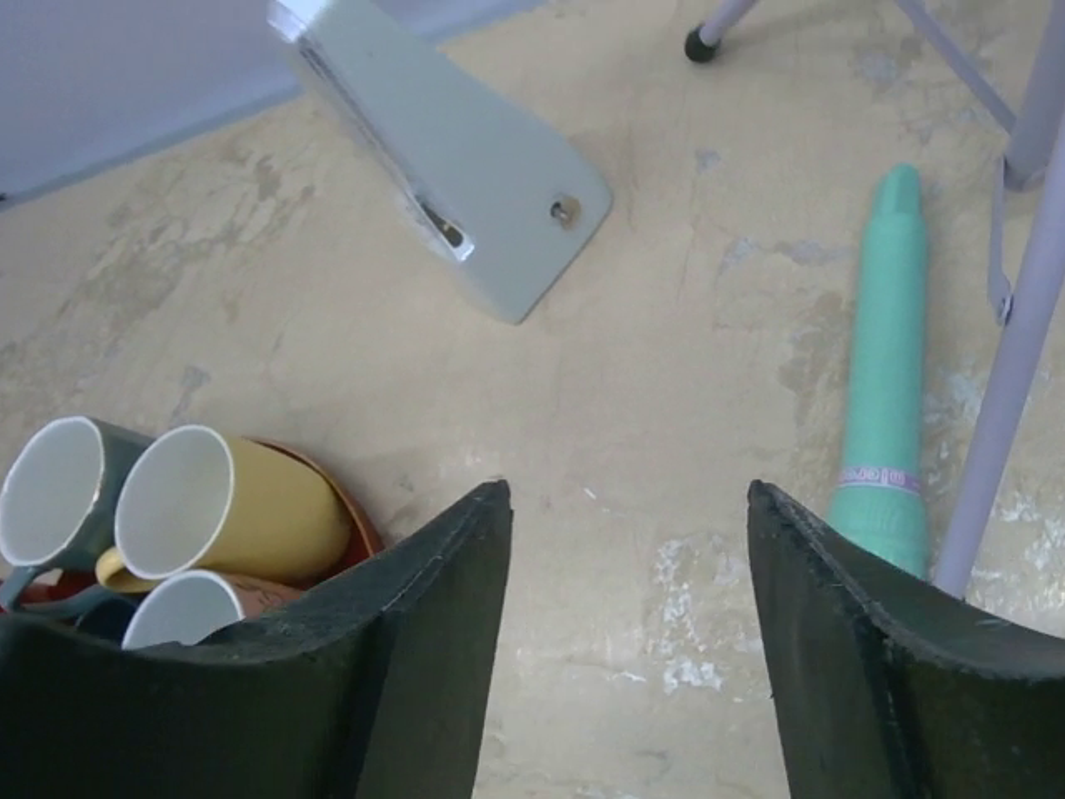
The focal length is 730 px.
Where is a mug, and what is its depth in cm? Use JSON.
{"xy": [228, 508], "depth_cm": 35.1}
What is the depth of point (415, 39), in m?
0.322
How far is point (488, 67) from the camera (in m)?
0.537
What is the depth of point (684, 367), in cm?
40.4
